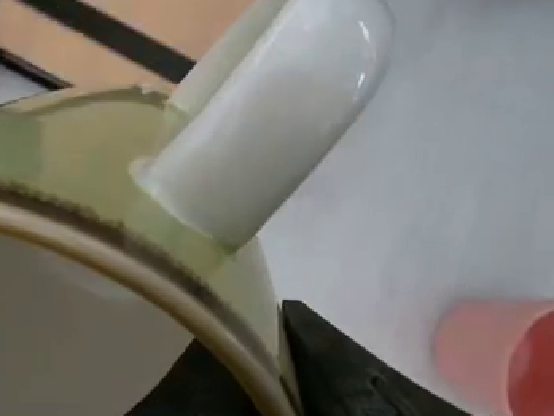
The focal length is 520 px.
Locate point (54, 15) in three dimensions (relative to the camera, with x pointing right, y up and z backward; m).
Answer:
(-0.079, 0.069, -0.179)

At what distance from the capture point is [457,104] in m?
0.400

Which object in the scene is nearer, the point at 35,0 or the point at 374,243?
the point at 35,0

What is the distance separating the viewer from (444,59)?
1.315ft

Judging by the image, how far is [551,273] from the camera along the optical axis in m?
0.405

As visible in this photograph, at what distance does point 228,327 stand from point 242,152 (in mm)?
28

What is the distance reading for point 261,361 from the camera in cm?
6.8

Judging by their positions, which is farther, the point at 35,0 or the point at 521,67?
the point at 521,67

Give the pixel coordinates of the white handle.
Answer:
(276, 96)

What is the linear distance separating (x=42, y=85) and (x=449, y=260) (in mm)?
316

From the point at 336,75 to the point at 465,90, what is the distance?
1.162ft

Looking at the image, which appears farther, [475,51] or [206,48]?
[475,51]

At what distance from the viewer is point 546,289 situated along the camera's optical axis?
1.323ft

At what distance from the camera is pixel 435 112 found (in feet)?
1.302

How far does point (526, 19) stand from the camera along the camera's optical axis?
1.363 feet

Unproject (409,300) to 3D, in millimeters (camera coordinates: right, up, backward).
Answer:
(95, -67, -383)

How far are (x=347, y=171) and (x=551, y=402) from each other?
0.203 metres

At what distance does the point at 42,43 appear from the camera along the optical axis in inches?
11.93
